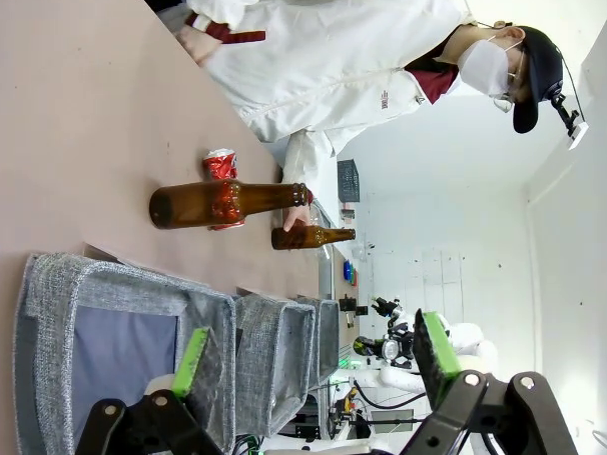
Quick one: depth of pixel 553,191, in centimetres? Around 268.7cm.
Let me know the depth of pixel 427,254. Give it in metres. Around 3.642m.
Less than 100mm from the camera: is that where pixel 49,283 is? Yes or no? No.
